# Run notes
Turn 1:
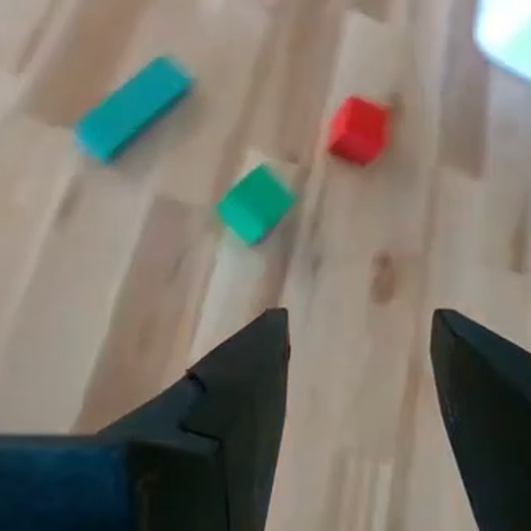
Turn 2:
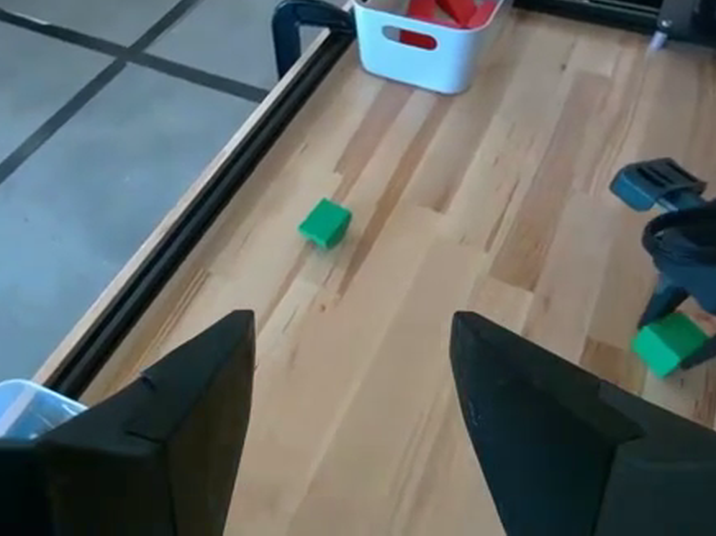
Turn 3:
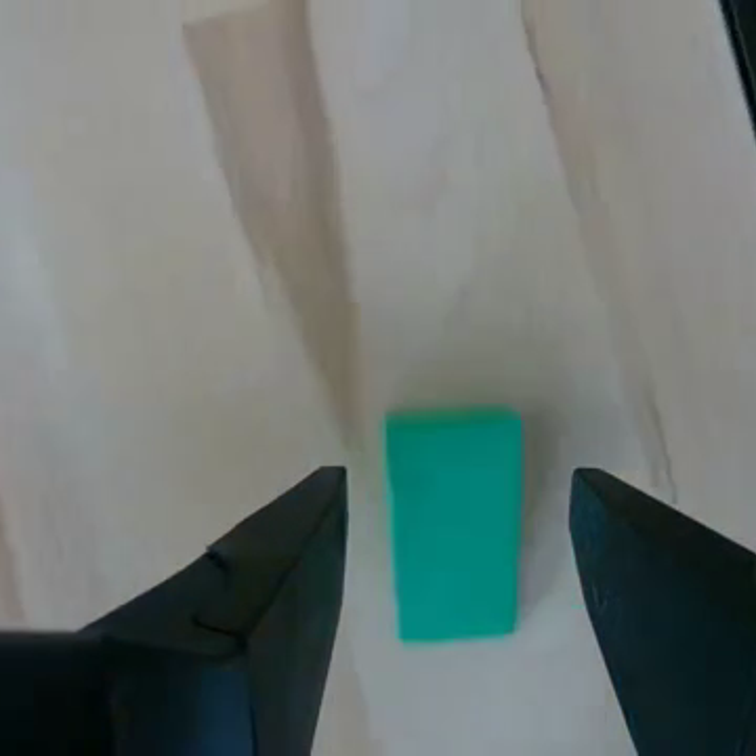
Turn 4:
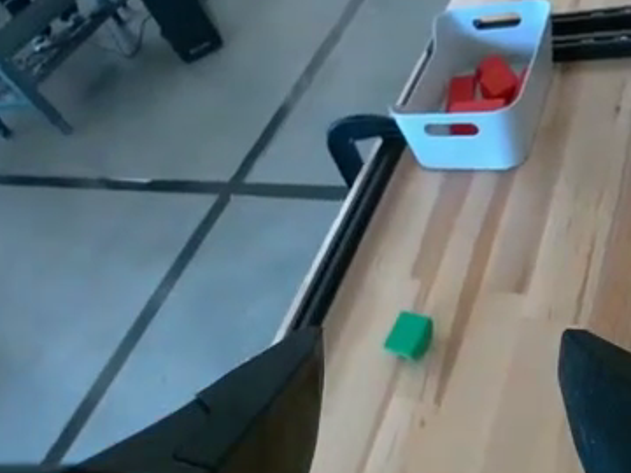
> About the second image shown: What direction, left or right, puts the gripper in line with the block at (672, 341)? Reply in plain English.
Compared with the jaws, the block at (672, 341) is off to the right.
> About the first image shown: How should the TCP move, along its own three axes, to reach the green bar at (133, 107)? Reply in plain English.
Along the gripper's own axes, the green bar at (133, 107) is offset from the fingertips by 4.6 in left, 1.1 in up and 8.3 in forward.
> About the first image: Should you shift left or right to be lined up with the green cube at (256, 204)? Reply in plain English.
Relative to my fingers, the green cube at (256, 204) is on my left.
